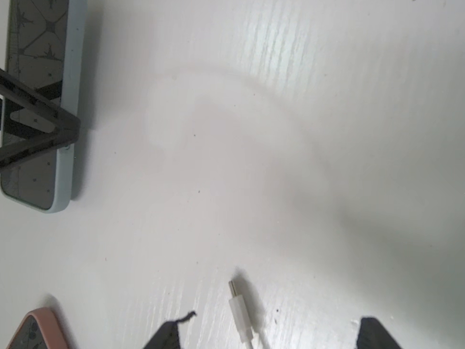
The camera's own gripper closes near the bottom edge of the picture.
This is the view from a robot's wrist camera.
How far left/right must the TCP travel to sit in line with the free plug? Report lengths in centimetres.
left: 1.4
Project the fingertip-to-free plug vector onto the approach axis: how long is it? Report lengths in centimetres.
4.4
